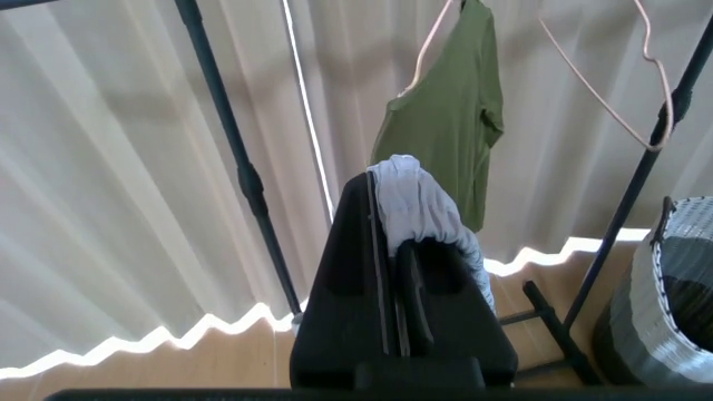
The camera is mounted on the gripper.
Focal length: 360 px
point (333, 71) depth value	28.0 inches
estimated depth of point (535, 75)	31.1 inches
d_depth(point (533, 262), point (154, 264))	13.0 inches
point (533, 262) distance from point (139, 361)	57.3 inches
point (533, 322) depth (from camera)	47.3 inches
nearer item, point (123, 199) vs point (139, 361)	Point (123, 199)
